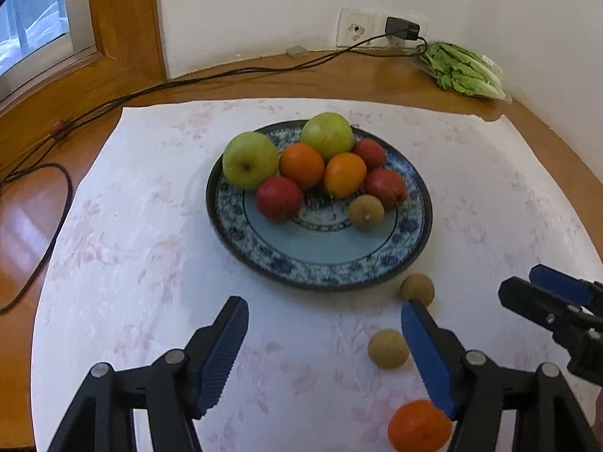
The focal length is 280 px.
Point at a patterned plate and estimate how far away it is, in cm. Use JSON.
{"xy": [315, 250], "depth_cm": 19.0}
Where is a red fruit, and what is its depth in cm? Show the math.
Position in the image: (278, 197)
Edge pixels: (262, 182), (295, 215)
Size in the image = √((295 - 262)² + (215 - 182)²) = 47 px
Real size ≈ 3.2 cm
Distance from the camera = focal length × real size / size in the image = 280 × 3.2 / 47 = 19.1 cm
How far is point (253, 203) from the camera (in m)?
0.204
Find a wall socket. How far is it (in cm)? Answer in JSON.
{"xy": [355, 26], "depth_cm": 44.8}
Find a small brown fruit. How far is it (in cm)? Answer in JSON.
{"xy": [418, 287], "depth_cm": 16.8}
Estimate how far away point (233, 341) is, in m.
0.093
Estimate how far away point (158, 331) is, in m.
0.142
